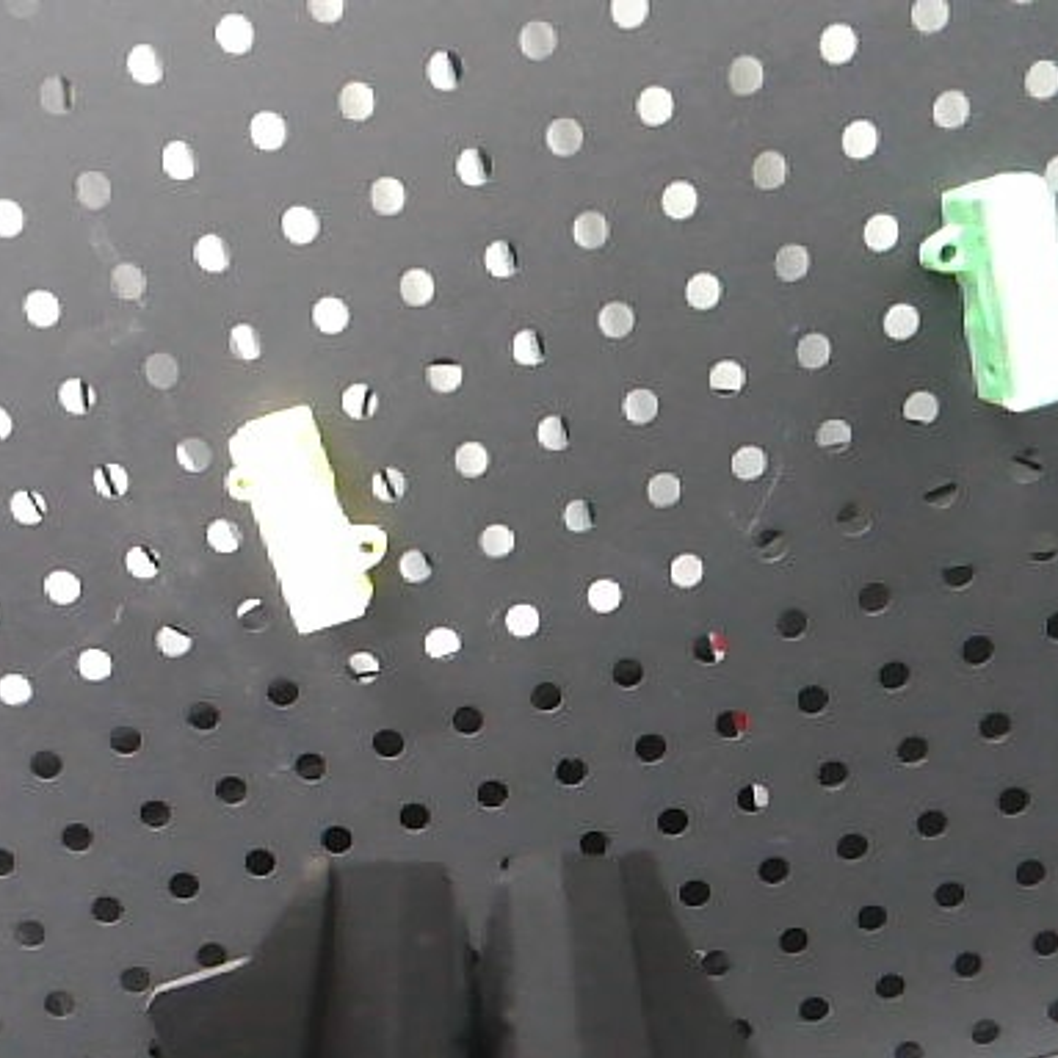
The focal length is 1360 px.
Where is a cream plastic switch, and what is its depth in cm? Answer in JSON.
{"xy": [321, 553], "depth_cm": 23.0}
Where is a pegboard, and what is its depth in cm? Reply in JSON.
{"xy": [984, 711], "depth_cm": 25.8}
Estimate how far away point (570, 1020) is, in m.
0.087
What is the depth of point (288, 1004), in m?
0.089
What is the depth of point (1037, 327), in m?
0.222
